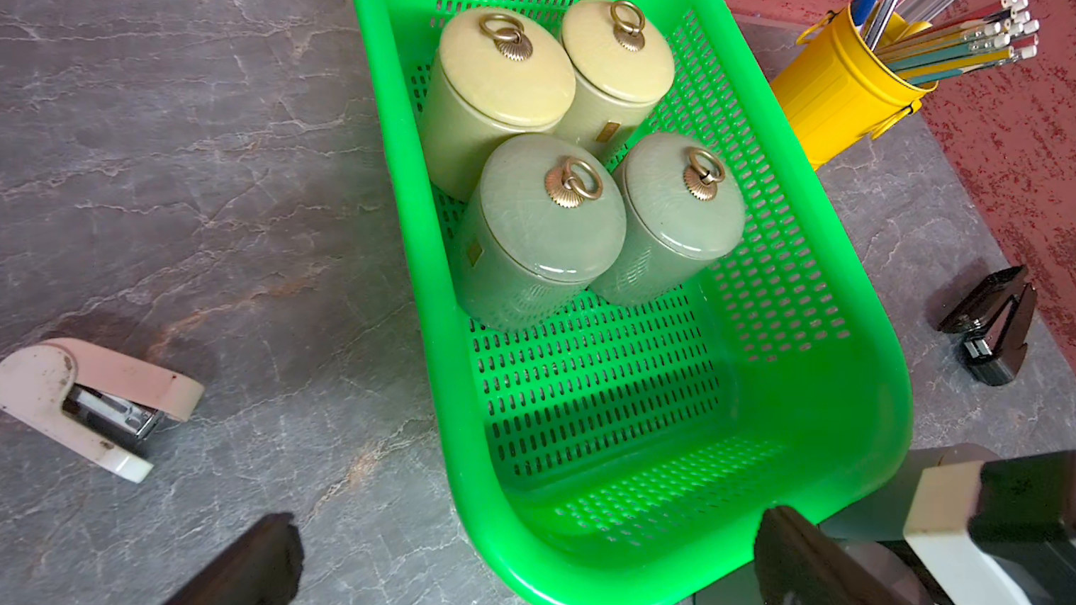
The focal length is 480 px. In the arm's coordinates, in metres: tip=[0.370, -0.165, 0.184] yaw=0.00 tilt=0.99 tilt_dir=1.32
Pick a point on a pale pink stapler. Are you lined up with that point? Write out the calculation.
Pale pink stapler: pixel (96, 402)
Going straight down, the gripper lands at: (406, 529)
Gap right in the picture ≈ -0.138 m
Gap up in the picture ≈ 0.045 m
Picture right, in the arm's axes = (cos(yaw), sin(yaw)) = (cos(0.00), sin(0.00)) = (1.000, 0.000)
Picture up, in the arm's axes = (-sin(yaw), cos(yaw)) = (0.000, 1.000)
Move = gap right × picture right + gap up × picture up = -0.138 × (1.000, 0.000) + 0.045 × (0.000, 1.000) = (-0.138, 0.045) m
New position = tip + move = (0.370, -0.165) + (-0.138, 0.045) = (0.232, -0.120) m
Distance to move = √((-0.138)² + 0.045²) = 0.145 m
Lined up (within 0.02 m)? 0.145 ≥ 0.02, so no
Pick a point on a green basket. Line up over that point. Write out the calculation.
Green basket: pixel (587, 386)
Going straight down, the gripper lands at: (406, 529)
Gap right in the picture ≈ 0.105 m
Gap up in the picture ≈ 0.075 m
Picture right, in the arm's axes = (cos(yaw), sin(yaw)) = (cos(0.00), sin(0.00)) = (1.000, 0.000)
Picture up, in the arm's axes = (-sin(yaw), cos(yaw)) = (0.000, 1.000)
Move = gap right × picture right + gap up × picture up = 0.105 × (1.000, 0.000) + 0.075 × (0.000, 1.000) = (0.105, 0.075) m
New position = tip + move = (0.370, -0.165) + (0.105, 0.075) = (0.475, -0.090) m
Distance to move = √(0.105² + 0.075²) = 0.129 m
Lined up to begin with (within 0.02 m)? 0.129 ≥ 0.02, so no
